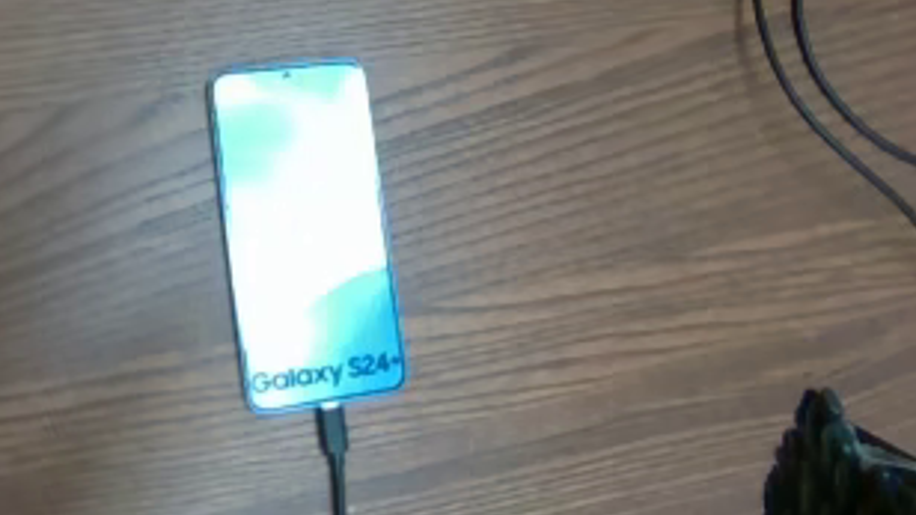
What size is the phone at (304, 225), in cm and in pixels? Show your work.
Physical size ≈ 15.6 cm
Opposite edges: (282, 66), (328, 399)
Size in pixels = √((328 - 282)² + (399 - 66)²) = 336 px
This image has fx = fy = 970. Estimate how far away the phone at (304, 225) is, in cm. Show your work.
Depth = focal length · physical size / size in pixels = 970 · 15.6 / 336 = 45.0 cm
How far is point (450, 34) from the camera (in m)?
0.495
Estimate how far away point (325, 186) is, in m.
0.459
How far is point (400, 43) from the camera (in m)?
0.489
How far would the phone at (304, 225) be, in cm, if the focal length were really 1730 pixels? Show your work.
Depth = focal length · physical size / size in pixels = 1730 · 15.6 / 336 = 80.3 cm
